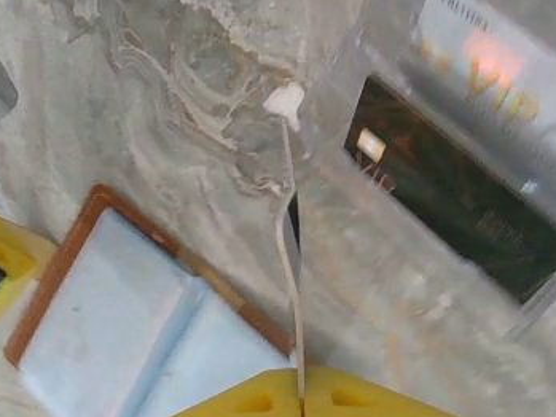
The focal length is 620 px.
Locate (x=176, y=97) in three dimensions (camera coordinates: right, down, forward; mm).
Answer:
(-49, -53, 296)

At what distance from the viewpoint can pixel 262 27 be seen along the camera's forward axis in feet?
0.912

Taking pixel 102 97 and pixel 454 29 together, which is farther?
pixel 102 97

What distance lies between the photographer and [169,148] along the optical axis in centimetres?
29.5

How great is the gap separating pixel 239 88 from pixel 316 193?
6.2 centimetres

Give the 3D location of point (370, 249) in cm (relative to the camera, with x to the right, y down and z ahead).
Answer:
(3.7, 1.6, 25.1)

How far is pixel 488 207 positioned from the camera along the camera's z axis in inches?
7.76

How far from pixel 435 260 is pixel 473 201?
4.6 cm

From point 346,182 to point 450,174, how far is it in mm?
61

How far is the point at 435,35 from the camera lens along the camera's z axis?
0.200 m

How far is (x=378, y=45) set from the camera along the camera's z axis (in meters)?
0.231

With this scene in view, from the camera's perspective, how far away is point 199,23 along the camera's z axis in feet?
0.959

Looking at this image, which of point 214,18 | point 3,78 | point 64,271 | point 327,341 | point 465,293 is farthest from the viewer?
point 64,271

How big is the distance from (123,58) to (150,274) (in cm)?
11.1

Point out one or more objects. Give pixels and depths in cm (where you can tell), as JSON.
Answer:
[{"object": "card holder", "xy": [129, 315], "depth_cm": 28.5}, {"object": "dark card", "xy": [454, 204], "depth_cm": 20.6}, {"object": "pale credit card", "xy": [292, 228]}]

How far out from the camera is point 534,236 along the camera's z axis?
18.9cm

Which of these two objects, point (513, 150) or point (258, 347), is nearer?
point (513, 150)

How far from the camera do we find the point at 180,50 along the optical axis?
296 mm
